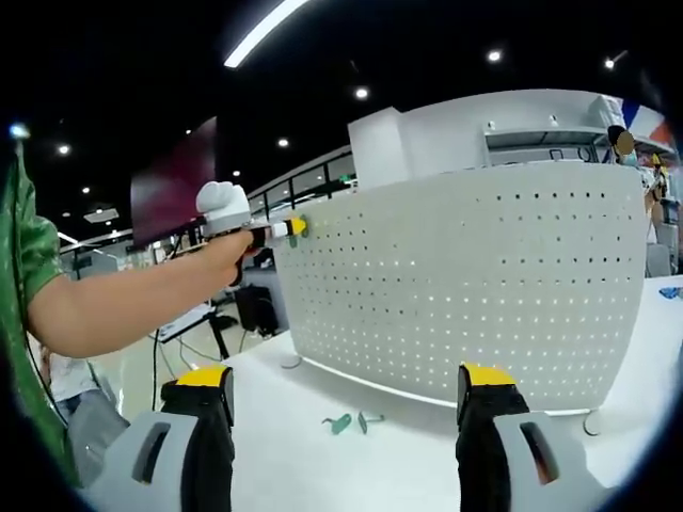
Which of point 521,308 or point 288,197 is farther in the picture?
point 288,197

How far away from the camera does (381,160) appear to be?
2546mm

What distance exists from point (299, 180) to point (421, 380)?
15.560 ft

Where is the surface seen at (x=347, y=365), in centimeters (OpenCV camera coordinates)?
(0.4, 21.6, 44.8)

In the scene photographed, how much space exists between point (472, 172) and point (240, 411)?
566 mm

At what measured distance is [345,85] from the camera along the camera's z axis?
235.5 centimetres

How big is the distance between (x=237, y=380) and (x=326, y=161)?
4271mm

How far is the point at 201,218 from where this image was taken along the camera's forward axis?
591 millimetres

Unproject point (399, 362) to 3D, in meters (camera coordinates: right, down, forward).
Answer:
(0.094, 0.171, 0.359)

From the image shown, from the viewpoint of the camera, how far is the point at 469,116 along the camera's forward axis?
1.966 meters

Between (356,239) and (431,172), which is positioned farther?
(431,172)

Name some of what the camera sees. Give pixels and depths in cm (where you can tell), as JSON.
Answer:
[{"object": "table", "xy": [320, 469]}, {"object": "board", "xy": [470, 288], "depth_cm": 26.3}]

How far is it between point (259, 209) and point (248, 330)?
3.483 meters

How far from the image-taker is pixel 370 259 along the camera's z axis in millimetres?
354

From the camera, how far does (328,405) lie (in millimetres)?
369

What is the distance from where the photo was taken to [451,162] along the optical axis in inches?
89.31

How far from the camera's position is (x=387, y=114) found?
2.329 meters

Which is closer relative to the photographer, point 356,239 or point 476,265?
point 476,265
